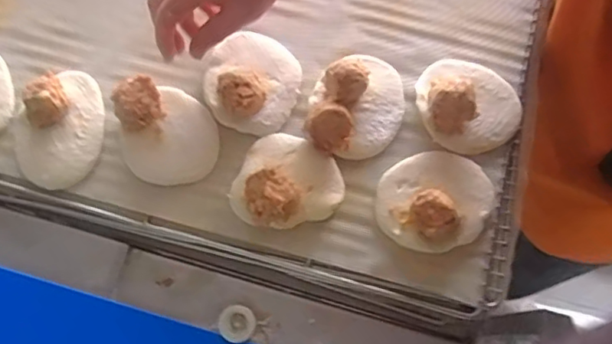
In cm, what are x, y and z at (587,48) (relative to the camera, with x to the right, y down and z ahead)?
(24.9, -10.9, 49.3)

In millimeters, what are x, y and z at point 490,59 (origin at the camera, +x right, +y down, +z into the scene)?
(177, -108, 536)

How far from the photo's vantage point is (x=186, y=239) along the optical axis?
19.80 inches

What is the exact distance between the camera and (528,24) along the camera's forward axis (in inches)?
21.50

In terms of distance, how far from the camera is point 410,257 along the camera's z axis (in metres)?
0.491

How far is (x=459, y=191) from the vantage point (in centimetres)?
49.6

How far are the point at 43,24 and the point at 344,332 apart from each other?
0.421m

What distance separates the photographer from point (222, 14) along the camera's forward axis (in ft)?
1.554

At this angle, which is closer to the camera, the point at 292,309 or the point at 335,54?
the point at 292,309

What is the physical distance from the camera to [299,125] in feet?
1.708

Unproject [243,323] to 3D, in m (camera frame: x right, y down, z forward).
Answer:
(-0.053, 0.129, 0.479)

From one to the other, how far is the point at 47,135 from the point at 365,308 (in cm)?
32.7

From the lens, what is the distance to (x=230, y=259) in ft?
1.642

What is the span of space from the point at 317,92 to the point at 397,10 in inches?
4.84

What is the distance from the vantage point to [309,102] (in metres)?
0.520

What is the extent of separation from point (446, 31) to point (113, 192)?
350 millimetres

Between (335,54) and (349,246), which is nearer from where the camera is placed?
(349,246)

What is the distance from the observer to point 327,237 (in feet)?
1.607

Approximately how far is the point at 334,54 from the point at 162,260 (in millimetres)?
252

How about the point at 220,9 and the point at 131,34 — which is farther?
the point at 131,34

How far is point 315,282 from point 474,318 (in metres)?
0.137
